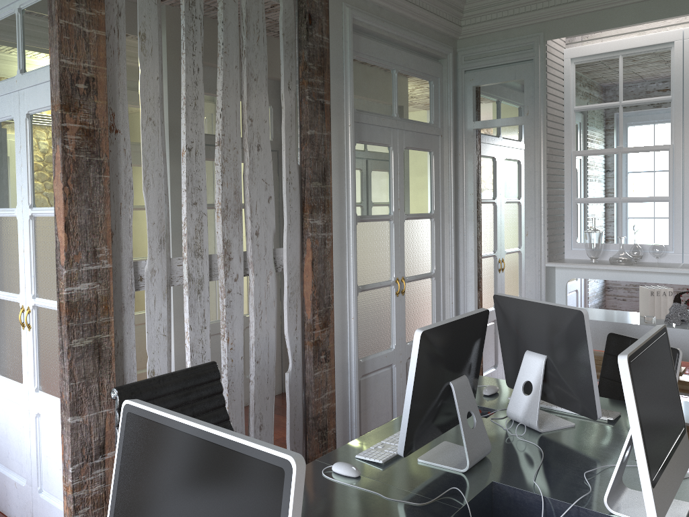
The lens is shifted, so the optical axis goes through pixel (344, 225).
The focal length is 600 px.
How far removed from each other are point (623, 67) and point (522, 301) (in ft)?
7.67

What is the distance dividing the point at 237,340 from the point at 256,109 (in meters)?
1.09

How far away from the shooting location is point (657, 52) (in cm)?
380

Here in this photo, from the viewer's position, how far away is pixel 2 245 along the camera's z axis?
3.08 metres

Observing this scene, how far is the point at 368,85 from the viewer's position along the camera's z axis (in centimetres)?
356

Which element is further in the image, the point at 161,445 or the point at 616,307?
the point at 616,307

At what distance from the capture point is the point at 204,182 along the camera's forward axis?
8.52 ft

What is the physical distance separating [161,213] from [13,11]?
1391 mm

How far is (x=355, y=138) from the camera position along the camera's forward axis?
344cm

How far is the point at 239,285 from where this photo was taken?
2.76 metres

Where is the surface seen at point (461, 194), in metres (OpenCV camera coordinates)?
(0.84, -0.22, 4.28)

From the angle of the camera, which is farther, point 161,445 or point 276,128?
point 276,128

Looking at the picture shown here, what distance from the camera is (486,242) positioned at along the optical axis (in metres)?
4.82

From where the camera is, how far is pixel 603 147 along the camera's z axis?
403cm

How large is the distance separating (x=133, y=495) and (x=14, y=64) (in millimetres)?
2518

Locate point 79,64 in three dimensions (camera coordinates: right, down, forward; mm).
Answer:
(-939, -567, 2109)

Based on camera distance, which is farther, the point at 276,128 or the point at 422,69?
the point at 276,128

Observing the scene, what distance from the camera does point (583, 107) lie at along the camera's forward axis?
409cm

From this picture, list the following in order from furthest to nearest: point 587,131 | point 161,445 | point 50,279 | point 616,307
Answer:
point 616,307 > point 587,131 > point 50,279 > point 161,445

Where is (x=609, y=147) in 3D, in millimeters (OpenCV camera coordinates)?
(1780, -525, 4005)

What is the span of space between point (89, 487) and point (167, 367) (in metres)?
0.51

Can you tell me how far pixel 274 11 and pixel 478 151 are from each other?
1.79m

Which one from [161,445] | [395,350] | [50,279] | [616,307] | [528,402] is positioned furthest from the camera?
[616,307]
